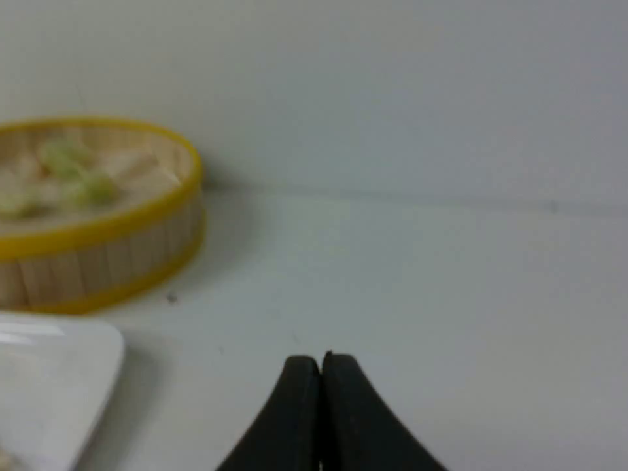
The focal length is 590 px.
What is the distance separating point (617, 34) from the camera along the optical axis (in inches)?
19.79

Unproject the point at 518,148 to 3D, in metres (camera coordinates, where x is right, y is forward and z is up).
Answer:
(0.190, 0.560, 0.081)

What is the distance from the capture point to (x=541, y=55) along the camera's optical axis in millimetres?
520

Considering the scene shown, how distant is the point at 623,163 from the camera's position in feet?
1.81

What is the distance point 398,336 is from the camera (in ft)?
1.46

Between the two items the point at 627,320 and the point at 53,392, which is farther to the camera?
the point at 627,320

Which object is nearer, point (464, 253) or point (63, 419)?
point (63, 419)

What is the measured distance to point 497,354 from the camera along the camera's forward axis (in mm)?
433

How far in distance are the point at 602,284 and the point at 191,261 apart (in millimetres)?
357

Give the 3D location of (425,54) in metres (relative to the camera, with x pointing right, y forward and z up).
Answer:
(0.099, 0.533, 0.160)

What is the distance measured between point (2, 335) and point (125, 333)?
0.08 m

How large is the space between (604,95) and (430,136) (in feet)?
0.49

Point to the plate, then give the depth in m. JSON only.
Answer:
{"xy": [64, 366], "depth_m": 0.379}

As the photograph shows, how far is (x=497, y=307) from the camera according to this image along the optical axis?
1.593ft

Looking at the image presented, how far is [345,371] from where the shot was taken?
0.353 ft

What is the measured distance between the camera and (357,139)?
578 millimetres

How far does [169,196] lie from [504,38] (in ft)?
1.03

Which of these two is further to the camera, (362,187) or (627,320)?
(362,187)
